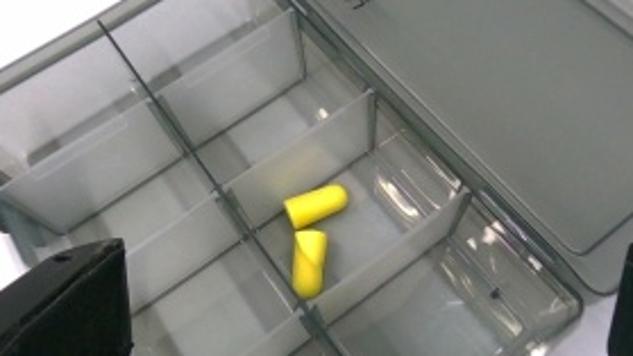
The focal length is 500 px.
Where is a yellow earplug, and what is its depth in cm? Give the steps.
Position in the image: (307, 207)
Endpoints: (288, 216), (345, 193)
Apparent size = sqrt((345 - 288)**2 + (216 - 193)**2) = 61 px
Real size ~ 2.4 cm
Depth = focal length * real size / apparent size = 500 * 2.4 / 61 = 19.7 cm
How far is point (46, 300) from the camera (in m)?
0.065
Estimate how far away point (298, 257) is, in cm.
18.3
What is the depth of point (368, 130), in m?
0.191
